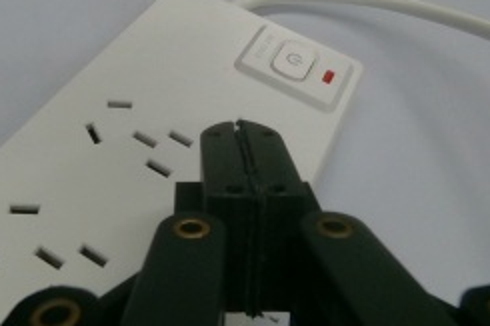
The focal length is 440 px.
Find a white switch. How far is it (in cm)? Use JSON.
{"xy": [293, 61], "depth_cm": 15.9}
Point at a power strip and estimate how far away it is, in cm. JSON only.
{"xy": [49, 219], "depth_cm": 11.7}
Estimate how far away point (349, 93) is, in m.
0.16
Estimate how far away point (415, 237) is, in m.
0.15
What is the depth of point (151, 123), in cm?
13.9
